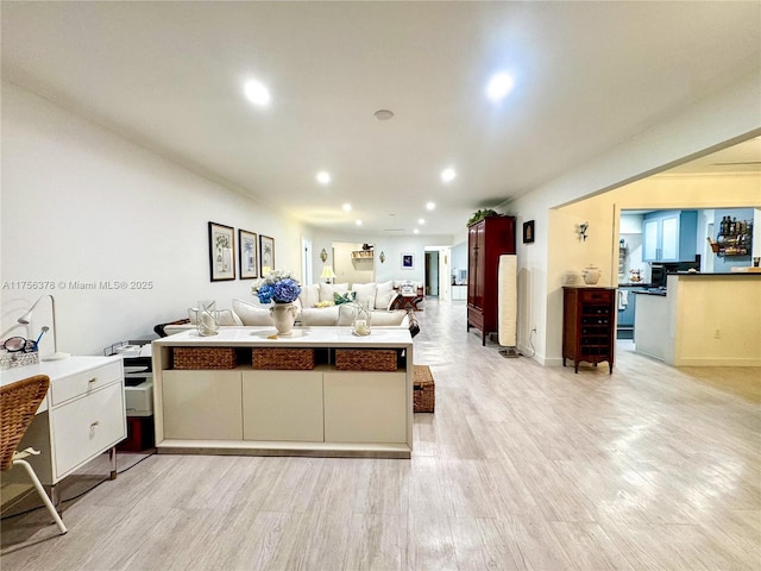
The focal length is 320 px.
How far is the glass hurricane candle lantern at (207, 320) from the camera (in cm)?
246.9
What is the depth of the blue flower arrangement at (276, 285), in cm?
242.4
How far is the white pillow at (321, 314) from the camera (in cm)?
300.2
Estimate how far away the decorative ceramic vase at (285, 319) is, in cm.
246.9
